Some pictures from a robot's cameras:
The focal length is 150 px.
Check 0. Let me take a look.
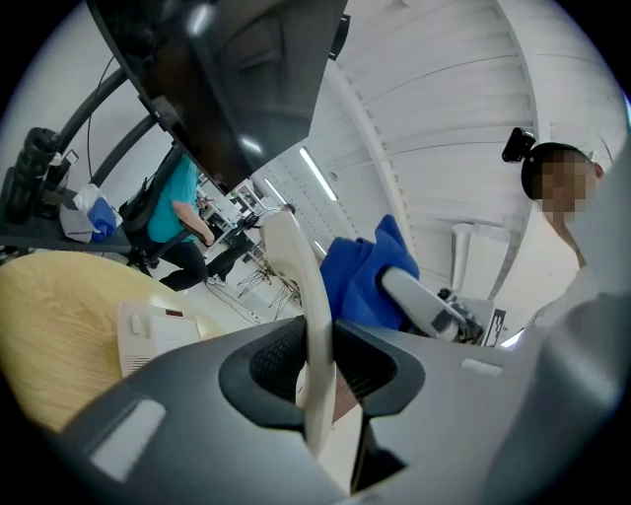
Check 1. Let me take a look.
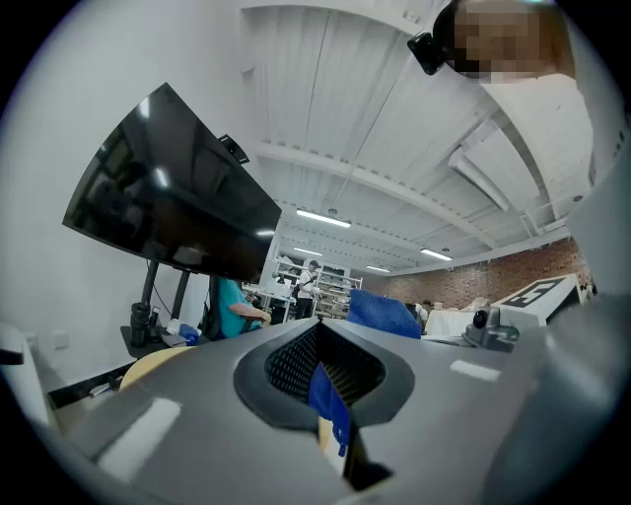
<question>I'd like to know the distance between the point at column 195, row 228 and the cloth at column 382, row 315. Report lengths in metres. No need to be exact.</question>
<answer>0.9 m.</answer>
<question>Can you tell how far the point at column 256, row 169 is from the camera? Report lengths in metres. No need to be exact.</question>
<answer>2.2 m.</answer>
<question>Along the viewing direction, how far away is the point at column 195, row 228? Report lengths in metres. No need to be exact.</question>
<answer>0.6 m.</answer>
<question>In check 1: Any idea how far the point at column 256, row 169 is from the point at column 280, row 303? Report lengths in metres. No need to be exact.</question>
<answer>2.9 m.</answer>
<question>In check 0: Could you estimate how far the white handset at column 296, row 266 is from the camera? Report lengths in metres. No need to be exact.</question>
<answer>0.1 m.</answer>
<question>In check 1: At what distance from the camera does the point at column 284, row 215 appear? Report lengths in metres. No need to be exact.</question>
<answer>4.2 m.</answer>
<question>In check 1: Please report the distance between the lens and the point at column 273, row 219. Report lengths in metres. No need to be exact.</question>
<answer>1.3 m.</answer>
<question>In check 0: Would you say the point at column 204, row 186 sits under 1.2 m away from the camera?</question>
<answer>No.</answer>
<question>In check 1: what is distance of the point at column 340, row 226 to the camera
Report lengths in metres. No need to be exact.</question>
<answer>4.1 m.</answer>
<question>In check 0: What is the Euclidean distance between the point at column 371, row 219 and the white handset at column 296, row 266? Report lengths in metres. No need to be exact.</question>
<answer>3.4 m.</answer>
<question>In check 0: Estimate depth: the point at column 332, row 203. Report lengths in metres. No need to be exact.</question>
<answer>3.8 m.</answer>
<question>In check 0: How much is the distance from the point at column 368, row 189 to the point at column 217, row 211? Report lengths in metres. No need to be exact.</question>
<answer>2.7 m.</answer>
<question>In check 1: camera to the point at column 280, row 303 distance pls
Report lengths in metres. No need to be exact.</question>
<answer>3.4 m.</answer>
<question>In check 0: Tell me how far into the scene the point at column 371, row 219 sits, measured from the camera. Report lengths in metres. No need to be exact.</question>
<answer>3.2 m.</answer>
